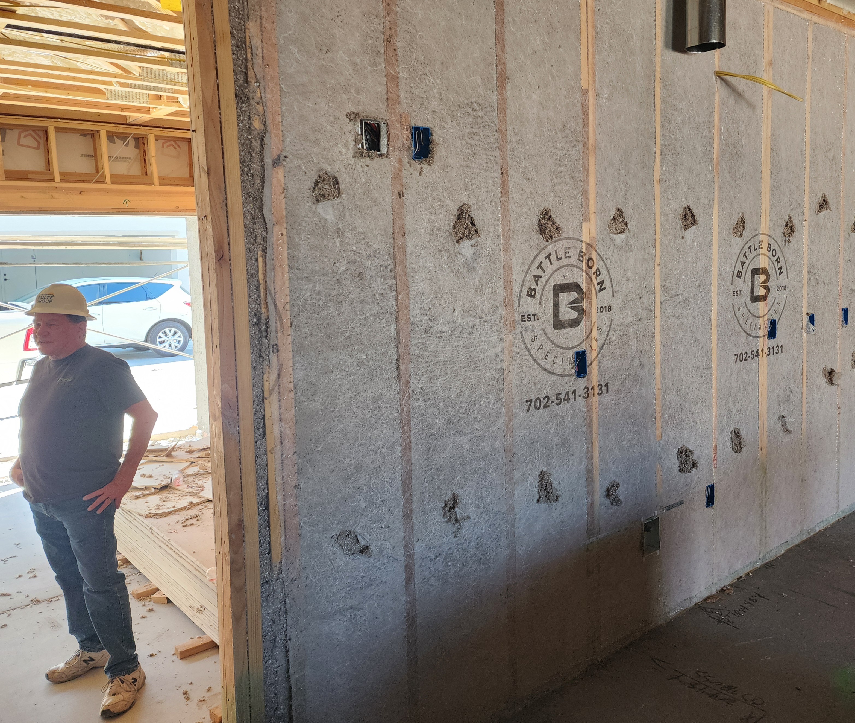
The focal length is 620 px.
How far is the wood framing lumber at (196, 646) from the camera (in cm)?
288.9
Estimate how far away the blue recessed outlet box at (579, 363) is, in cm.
242.8
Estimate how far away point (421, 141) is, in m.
1.90
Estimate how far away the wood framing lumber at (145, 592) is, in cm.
345.5
